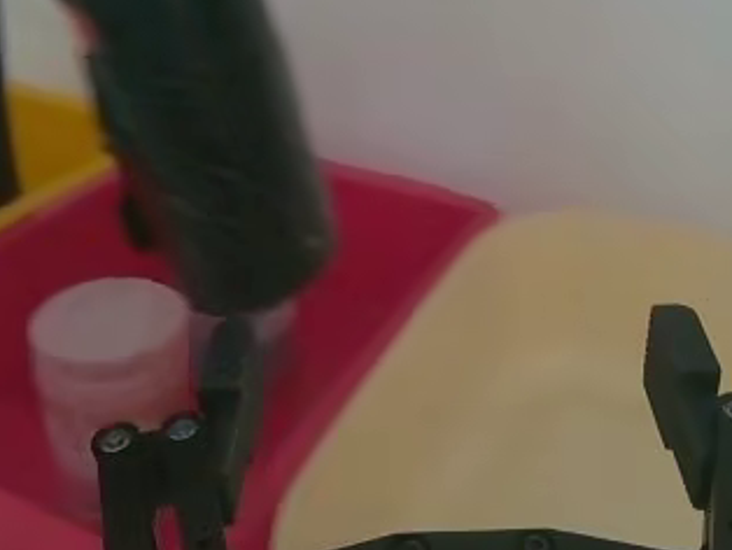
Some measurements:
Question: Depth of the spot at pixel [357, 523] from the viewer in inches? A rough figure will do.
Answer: 12 inches

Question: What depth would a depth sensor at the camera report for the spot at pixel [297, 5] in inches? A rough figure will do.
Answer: 18 inches

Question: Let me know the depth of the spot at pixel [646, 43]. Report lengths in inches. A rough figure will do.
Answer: 15 inches

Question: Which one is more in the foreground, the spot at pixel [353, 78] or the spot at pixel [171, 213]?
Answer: the spot at pixel [171, 213]

